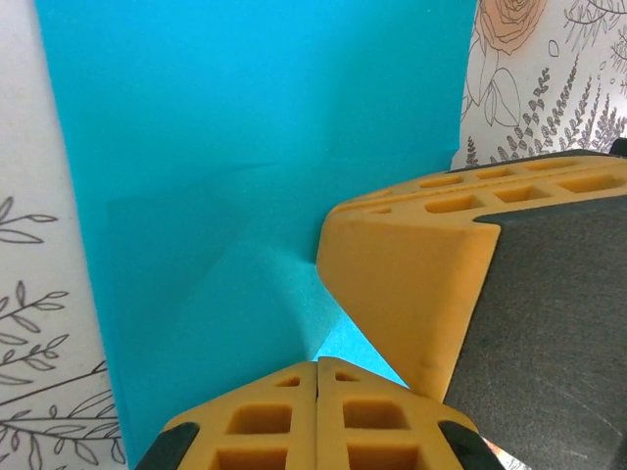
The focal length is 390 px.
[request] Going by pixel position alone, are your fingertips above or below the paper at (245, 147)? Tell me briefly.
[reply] The fingertips appear below the paper at (245, 147) in the photo.
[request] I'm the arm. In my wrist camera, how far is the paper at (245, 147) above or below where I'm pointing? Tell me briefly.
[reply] Roughly 55 millimetres up.
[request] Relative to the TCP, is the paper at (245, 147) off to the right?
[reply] No
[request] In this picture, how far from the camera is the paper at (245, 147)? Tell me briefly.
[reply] Maybe 73 millimetres.
